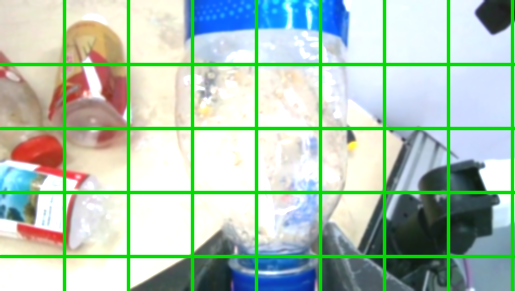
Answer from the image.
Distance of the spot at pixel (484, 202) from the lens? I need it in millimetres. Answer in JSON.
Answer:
{"result_mm": 340}
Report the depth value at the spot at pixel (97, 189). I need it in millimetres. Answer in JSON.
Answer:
{"result_mm": 321}
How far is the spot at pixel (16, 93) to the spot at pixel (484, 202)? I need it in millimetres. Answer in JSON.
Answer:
{"result_mm": 469}
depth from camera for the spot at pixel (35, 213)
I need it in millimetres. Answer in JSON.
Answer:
{"result_mm": 306}
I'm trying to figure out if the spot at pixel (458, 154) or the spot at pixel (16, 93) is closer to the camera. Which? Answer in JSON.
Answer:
{"result": "spot at pixel (16, 93)"}
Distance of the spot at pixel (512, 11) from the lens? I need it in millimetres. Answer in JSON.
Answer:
{"result_mm": 231}
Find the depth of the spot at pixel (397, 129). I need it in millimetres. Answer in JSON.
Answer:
{"result_mm": 705}
